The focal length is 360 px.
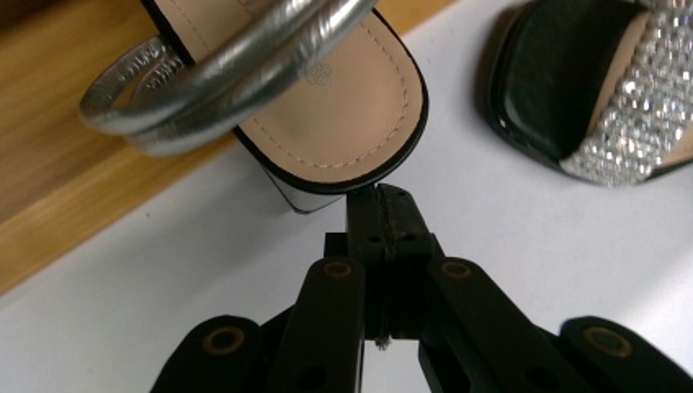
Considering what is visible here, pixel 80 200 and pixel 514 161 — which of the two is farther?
pixel 514 161

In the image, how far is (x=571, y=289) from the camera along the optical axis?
0.176 m

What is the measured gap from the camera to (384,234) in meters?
0.085

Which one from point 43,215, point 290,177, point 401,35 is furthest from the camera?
point 401,35

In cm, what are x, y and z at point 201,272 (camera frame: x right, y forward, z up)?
(-6.1, 14.9, -3.2)

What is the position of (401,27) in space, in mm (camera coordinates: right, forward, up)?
(24, 158, 76)

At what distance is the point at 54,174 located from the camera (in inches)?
5.42

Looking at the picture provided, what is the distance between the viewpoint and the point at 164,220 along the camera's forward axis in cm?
14.7

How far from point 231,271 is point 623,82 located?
0.178 m

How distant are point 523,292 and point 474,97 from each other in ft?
0.320

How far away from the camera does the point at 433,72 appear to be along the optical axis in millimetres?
167

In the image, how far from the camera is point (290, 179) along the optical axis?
9.0 centimetres

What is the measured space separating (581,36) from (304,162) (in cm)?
14.7

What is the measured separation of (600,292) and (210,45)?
20.6 cm

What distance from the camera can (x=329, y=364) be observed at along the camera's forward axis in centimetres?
5.0

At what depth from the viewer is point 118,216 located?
0.139 metres

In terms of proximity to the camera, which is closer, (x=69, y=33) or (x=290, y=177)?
(x=290, y=177)

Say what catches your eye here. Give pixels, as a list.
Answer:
- silver ankle strap (229, 69)
